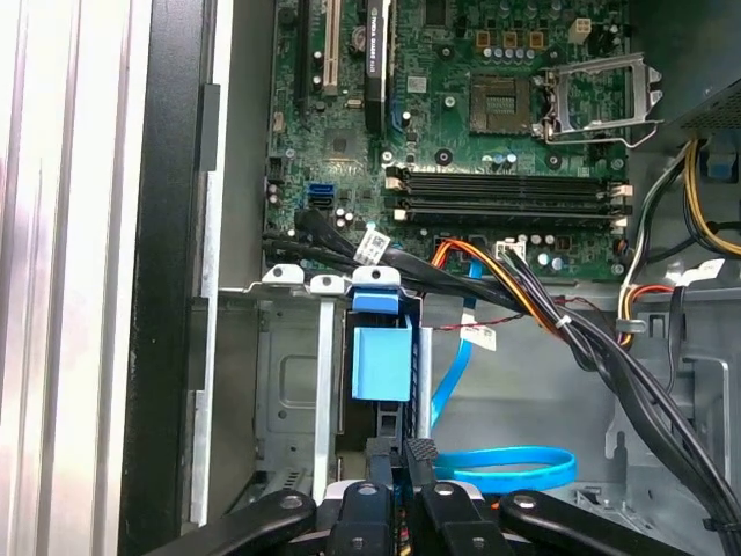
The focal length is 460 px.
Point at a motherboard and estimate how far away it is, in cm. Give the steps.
Location: (412, 104)
Edge pixels: (270, 140), (618, 140)
Size in the image = 618 − 270 = 348 px
True size ≈ 23.0 cm
Distance = focal length × true size / size in the image = 460 × 23.0 / 348 = 30.4 cm
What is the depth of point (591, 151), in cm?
31.1
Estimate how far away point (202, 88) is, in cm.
16.0
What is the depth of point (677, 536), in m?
0.256
